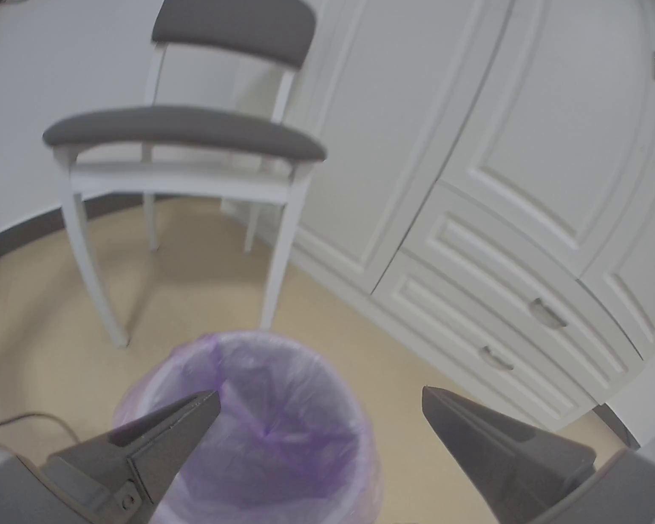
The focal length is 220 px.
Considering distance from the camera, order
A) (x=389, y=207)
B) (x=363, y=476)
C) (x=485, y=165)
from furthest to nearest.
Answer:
(x=389, y=207)
(x=485, y=165)
(x=363, y=476)

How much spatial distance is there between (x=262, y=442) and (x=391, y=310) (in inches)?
19.39

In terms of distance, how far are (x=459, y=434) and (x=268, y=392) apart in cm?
26.5

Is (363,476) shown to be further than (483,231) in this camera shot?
No

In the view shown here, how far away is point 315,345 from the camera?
550 millimetres

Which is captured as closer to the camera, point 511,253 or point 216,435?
point 216,435

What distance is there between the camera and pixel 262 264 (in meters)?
0.74

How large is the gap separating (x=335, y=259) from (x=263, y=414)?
0.49 meters

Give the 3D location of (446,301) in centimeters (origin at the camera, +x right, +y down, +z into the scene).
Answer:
(31.1, 9.6, 52.7)

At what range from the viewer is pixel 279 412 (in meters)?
0.26

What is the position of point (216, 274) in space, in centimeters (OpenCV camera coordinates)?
(-34.2, 3.4, 63.5)

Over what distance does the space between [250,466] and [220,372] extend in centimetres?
14.3

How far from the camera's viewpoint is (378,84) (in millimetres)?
449

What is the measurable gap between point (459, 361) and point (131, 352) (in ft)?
2.77

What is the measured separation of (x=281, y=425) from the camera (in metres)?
0.25

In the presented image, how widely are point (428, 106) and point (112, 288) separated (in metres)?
0.91

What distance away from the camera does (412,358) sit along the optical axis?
60.9 centimetres

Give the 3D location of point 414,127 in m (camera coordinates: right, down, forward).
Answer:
(0.198, -0.306, 0.446)

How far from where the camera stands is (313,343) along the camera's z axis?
554mm

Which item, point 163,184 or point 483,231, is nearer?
point 163,184

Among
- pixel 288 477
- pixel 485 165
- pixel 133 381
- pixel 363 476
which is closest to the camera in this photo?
pixel 363 476

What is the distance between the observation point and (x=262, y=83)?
1.999ft

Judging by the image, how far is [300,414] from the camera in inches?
9.53
